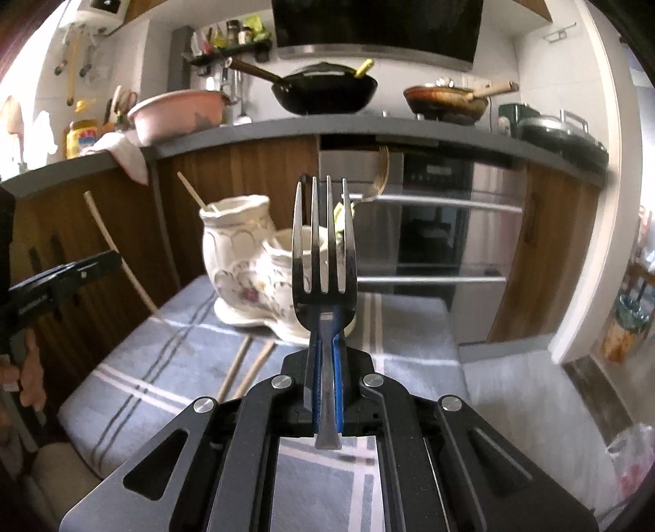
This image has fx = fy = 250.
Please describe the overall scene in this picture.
A black gripper holds up a fork in a kitchen, in front of a table covered with a grey striped cloth. A white ceramic utensil holder and some chopsticks are on the table. Behind it, a curved counter with wooden cabinets holds pans and a pink basin.

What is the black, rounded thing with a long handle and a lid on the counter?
A wok or frying pan

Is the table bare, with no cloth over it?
No, a cloth covers the table.

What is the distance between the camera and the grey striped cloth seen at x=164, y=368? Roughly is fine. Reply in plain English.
Somewhere near 23 centimeters.

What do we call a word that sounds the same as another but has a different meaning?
It is called a homophone.

